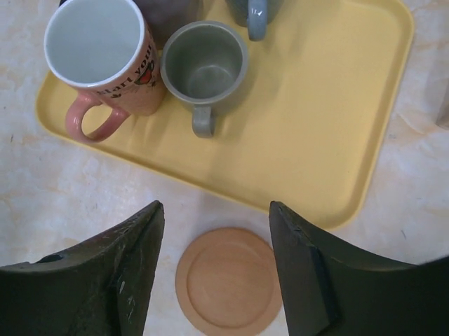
How should I move, left or right, to get my gripper in line with the grey cup seen at x=205, y=55? Answer in a sentence. -> Relative to my fingers, the grey cup seen at x=205, y=55 is on my left.
Fingertips to the smooth wooden coaster seen at x=228, y=292, what's the distance? Answer in a sentence. -> The smooth wooden coaster seen at x=228, y=292 is located 4.3 inches from the end effector's fingertips.
How far forward of the tool tip is the grey cup seen at x=205, y=55, along the tool axis? Answer in a sentence. -> The approach depth from the fingertips to the grey cup seen at x=205, y=55 is about 5.8 inches.
